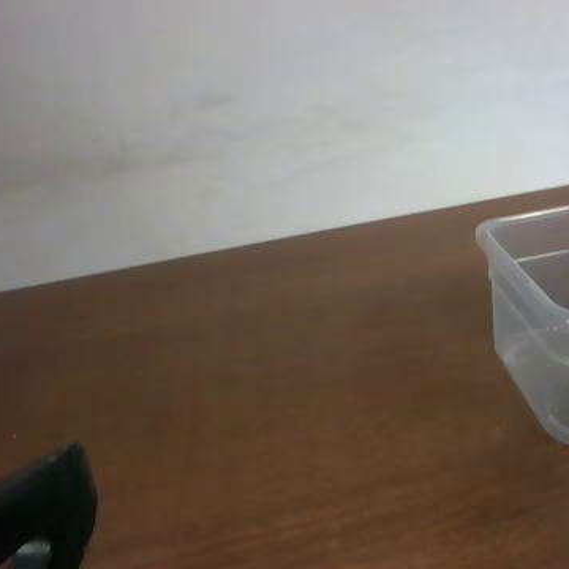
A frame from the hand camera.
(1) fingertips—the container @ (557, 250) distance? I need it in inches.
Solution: 12 inches
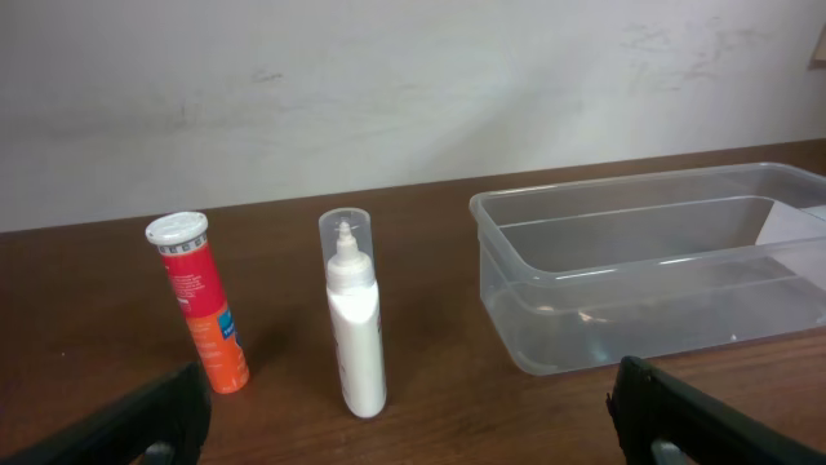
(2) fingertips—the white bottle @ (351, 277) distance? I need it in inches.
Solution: 6 inches
